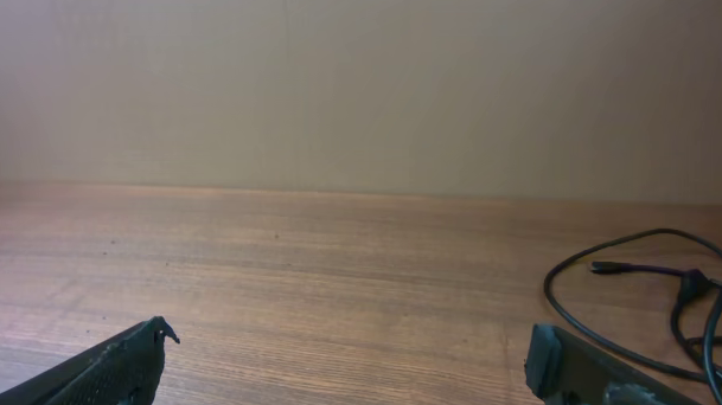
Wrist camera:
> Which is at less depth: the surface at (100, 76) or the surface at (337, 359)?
The surface at (337, 359) is nearer the lens.
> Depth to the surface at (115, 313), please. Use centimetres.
The camera is 39.1 centimeters from the surface at (115, 313).
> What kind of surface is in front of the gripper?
A brown wood-grain surface
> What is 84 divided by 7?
12
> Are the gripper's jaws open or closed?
Open
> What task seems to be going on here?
No clear task is visible, as the gripper is holding nothing over a mostly bare surface with a dark cable at one side.
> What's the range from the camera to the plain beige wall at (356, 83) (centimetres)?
The depth is 58.0 centimeters.
